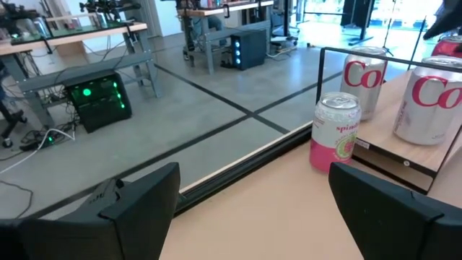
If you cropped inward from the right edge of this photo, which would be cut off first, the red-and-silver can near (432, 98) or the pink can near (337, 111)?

the red-and-silver can

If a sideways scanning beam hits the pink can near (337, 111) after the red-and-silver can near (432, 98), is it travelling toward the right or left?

left

